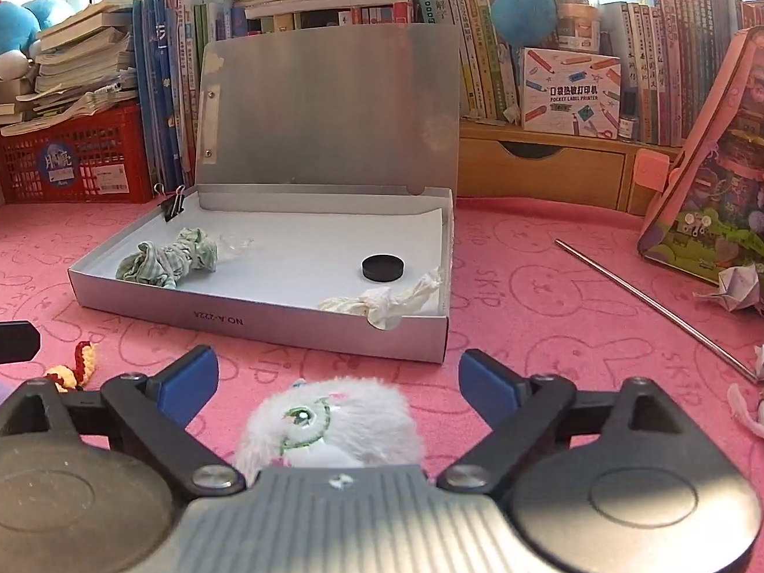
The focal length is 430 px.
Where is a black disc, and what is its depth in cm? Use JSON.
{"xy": [381, 266], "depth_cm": 35.1}
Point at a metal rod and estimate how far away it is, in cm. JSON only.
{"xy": [649, 302], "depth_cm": 28.5}
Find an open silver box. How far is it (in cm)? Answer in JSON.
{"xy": [254, 322], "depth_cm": 27.1}
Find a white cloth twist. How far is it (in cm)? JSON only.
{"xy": [388, 302], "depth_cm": 27.5}
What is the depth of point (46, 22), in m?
0.548
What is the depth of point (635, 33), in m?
0.367
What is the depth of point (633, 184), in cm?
41.7
